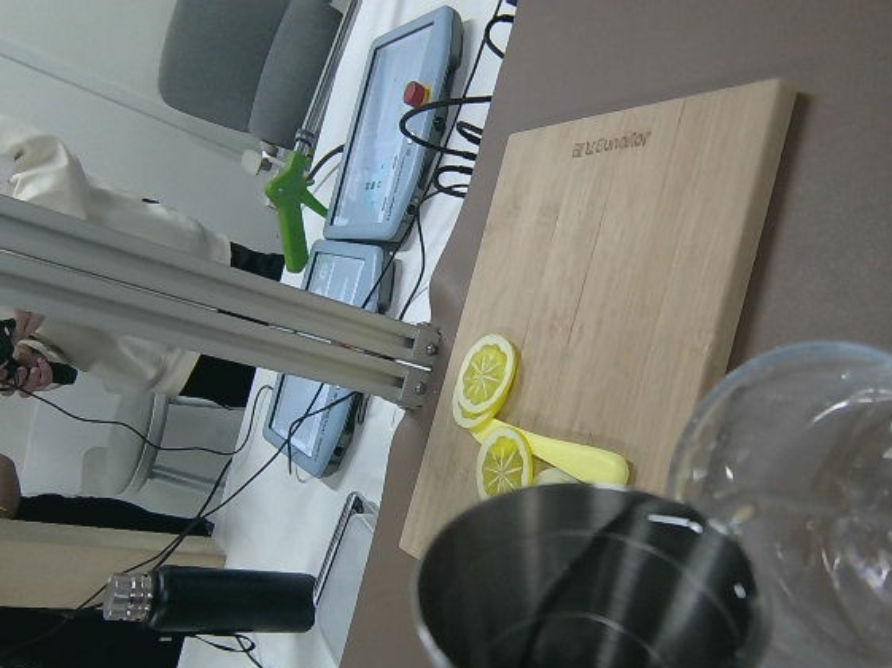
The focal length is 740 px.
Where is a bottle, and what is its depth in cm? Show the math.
Location: (178, 600)
Edge pixels: (209, 568), (209, 632)
Size in pixels = 632 − 568 = 64 px
True size ≈ 7.0 cm
Distance = focal length × true size ÷ size in pixels = 740 × 7.0 ÷ 64 = 80.9 cm
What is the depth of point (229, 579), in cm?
84.6
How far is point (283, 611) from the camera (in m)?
0.871
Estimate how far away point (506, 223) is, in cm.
54.7
